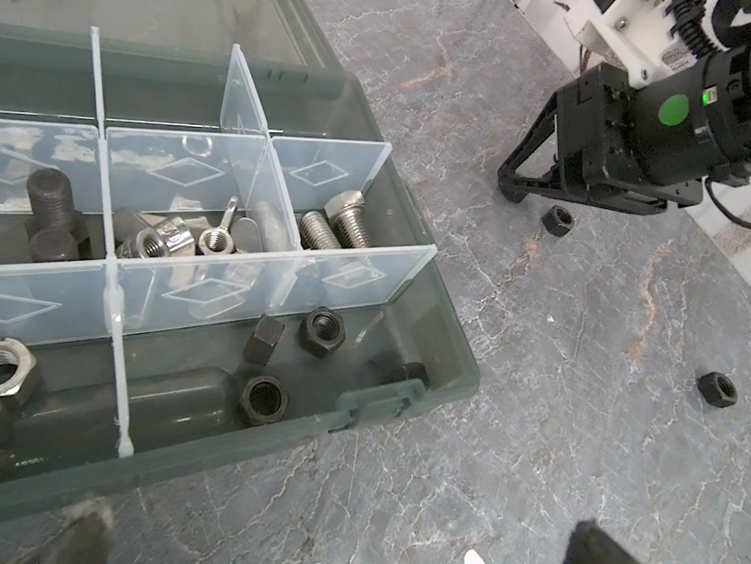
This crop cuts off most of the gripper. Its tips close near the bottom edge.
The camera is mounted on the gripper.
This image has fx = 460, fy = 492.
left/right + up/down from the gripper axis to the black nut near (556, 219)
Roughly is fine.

18cm right / 4cm down

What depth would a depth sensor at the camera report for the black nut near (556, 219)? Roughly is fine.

approximately 36cm

